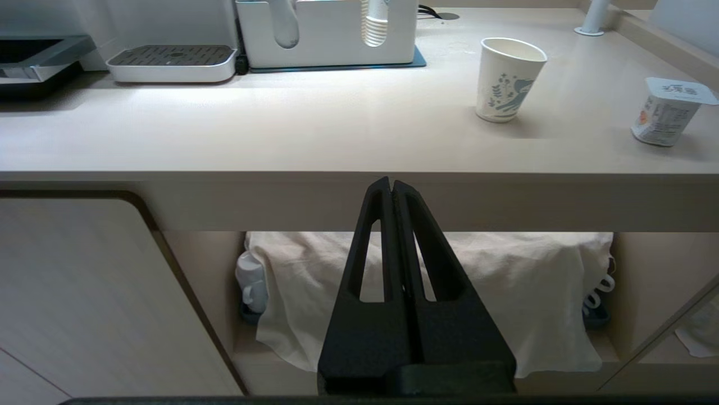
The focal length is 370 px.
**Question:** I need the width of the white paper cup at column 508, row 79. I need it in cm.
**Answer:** It's about 6.6 cm across.

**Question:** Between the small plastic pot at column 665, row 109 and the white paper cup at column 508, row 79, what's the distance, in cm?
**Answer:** About 17.7 cm.

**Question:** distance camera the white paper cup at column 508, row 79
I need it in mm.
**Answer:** That's 438 mm.

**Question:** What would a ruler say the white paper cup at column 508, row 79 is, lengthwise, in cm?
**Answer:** My estimate is 10.1 cm.

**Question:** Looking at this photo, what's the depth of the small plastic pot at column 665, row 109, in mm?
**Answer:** Estimated at 413 mm.

